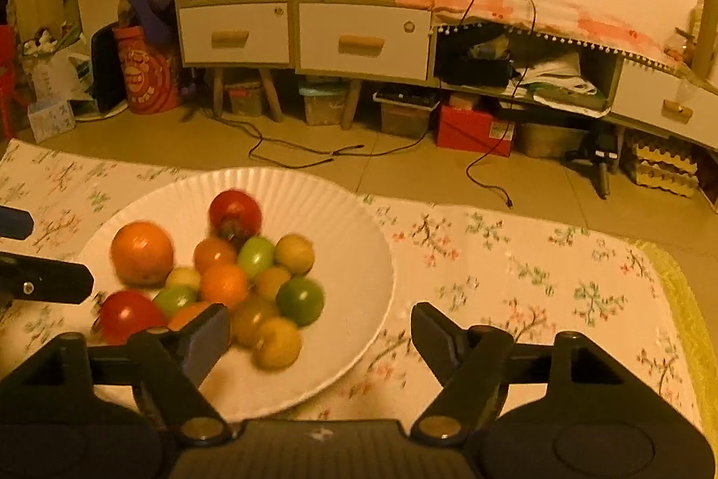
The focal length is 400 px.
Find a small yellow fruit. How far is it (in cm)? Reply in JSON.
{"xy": [293, 253], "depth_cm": 25.5}
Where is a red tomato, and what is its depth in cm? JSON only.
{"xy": [235, 211], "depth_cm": 27.0}
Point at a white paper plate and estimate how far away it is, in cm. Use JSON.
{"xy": [367, 239], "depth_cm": 25.9}
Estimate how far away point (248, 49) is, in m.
1.11
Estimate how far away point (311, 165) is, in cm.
106.2
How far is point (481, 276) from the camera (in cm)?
27.2
